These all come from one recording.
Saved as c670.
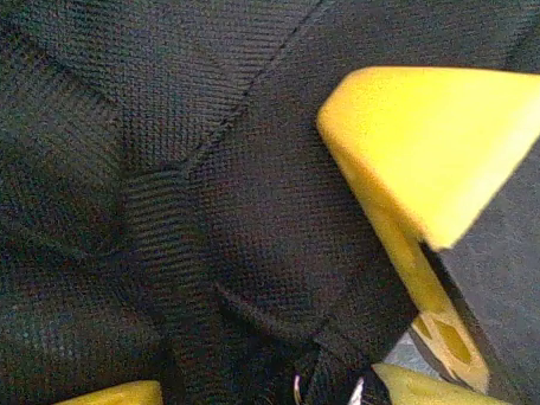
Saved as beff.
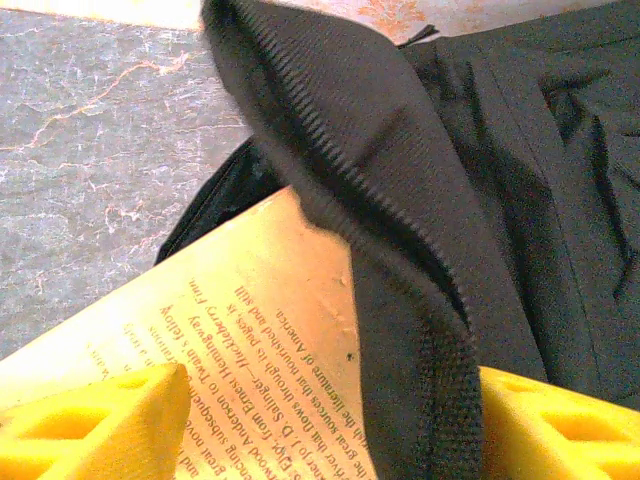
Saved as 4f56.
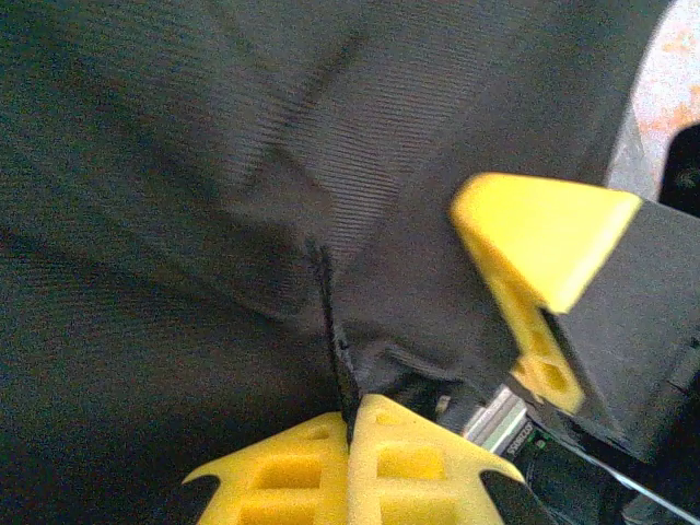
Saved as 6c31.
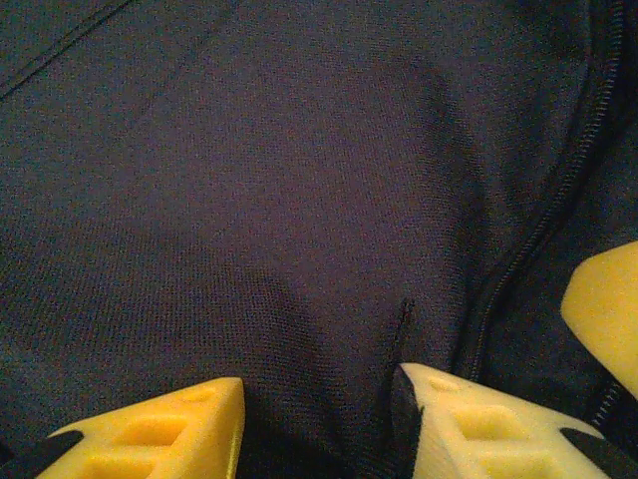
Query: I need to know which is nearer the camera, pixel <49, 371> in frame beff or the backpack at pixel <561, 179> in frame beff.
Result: pixel <49, 371> in frame beff
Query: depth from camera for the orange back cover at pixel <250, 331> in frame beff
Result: around 10.4 centimeters
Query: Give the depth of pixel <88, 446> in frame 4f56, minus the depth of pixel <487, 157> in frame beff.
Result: -14.4 centimeters
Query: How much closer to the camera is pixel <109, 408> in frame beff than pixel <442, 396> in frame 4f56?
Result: 4.3 centimeters
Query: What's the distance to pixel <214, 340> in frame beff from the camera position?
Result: around 10.1 centimeters
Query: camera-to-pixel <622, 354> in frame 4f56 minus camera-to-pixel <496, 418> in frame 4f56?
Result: around -23.2 centimeters
